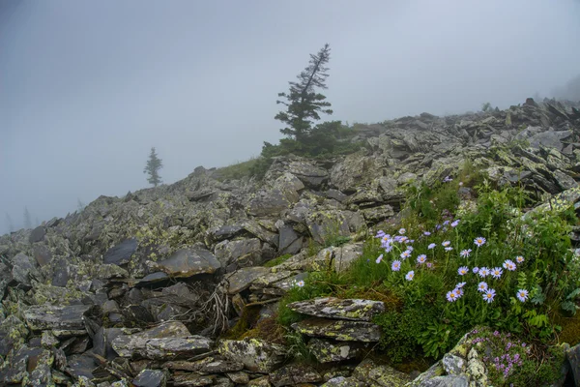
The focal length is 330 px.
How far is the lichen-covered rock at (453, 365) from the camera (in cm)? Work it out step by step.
Opposite edges: (441, 363), (466, 363)
Actual size: about 28.0 cm
Size in pixels = 466 - 441 = 25 px
Distance from the camera = focal length * actual size / size in pixels = 330 * 28.0 / 25 = 369.6 cm
